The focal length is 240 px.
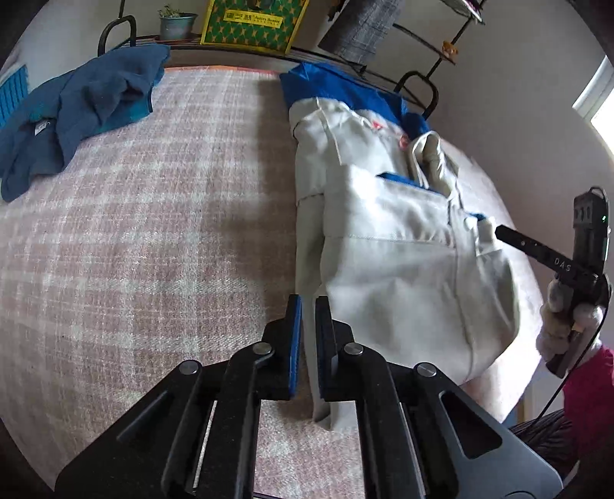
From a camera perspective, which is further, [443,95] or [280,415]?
[443,95]

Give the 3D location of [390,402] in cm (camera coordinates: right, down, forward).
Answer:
(2.2, 4.2, 5.0)

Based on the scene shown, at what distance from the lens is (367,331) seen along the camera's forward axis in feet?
0.473

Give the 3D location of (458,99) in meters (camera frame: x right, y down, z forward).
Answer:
(0.947, -0.924, 1.045)

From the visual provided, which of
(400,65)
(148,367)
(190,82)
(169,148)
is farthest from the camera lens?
(400,65)

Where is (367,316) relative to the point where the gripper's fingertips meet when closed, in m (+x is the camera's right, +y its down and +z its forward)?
(0.040, 0.012, 0.019)

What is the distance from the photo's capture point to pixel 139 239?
14.9 cm

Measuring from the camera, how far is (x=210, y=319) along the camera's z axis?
0.471ft

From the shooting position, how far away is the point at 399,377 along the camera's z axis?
66mm

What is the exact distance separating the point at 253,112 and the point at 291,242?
0.194 metres

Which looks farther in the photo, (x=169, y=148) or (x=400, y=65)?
(x=400, y=65)

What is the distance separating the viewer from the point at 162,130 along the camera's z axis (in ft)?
0.676

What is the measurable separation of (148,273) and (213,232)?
0.200 ft

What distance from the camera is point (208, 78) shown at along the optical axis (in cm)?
28.9

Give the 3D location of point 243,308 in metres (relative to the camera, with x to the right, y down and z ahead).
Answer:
(-0.044, 0.043, 0.155)

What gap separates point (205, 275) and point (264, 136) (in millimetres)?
175

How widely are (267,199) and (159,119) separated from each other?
182 millimetres

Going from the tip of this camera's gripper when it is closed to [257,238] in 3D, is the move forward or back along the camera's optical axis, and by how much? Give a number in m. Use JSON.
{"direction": "forward", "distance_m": 0.054}

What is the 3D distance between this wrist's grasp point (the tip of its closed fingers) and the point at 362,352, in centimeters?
6.0

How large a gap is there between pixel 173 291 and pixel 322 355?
0.390 ft

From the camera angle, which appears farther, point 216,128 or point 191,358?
point 216,128

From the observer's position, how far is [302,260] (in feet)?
0.555

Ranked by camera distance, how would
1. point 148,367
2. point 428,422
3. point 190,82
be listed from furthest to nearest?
point 190,82 > point 148,367 > point 428,422

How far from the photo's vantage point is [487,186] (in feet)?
1.789

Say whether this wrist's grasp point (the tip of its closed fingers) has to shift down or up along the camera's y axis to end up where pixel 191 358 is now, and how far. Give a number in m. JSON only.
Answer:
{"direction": "down", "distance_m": 0.038}

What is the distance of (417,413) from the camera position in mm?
50

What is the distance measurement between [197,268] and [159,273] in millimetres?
30
